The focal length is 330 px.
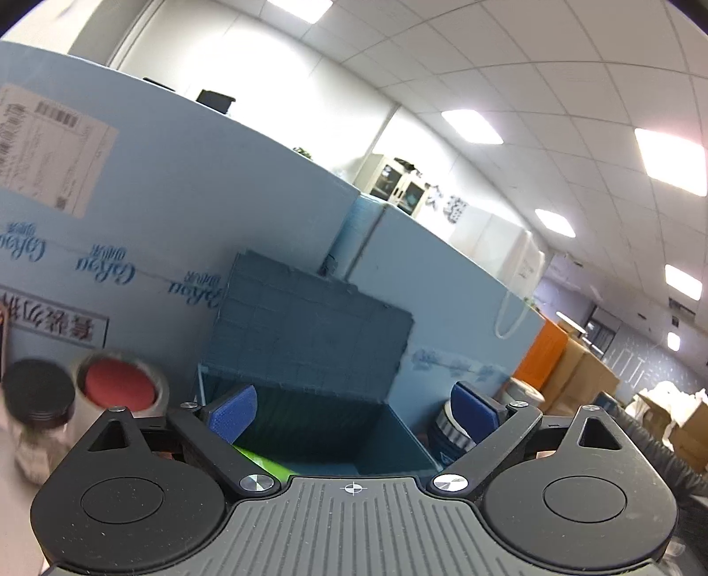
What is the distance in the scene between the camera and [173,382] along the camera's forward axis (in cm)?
28.7

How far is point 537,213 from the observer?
4629 millimetres

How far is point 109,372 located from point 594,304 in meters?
7.17

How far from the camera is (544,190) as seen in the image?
367.3 cm

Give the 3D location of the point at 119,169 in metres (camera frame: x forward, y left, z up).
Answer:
(0.183, 0.173, 0.101)

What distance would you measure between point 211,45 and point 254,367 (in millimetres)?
4052

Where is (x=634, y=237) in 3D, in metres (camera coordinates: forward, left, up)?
(2.867, -3.380, 0.837)

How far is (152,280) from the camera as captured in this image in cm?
23.9

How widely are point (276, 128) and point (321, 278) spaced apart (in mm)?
3718

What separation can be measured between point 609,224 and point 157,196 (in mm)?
4523

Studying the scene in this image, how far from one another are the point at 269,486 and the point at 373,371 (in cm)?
28.4

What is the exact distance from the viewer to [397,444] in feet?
1.07

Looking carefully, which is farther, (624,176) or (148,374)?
(624,176)

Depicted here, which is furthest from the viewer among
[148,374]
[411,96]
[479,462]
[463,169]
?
[463,169]

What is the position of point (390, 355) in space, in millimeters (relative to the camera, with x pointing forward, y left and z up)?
(350, -38, -52)

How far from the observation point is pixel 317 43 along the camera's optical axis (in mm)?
2890

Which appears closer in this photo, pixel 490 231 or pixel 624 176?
pixel 490 231

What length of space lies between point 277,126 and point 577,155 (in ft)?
10.48

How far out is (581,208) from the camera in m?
3.35

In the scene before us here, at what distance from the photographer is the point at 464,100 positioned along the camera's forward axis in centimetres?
278.2

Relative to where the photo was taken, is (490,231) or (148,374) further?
(490,231)

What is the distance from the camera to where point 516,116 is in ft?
8.13

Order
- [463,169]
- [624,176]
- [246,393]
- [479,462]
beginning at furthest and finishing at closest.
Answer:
[463,169] > [624,176] > [246,393] > [479,462]
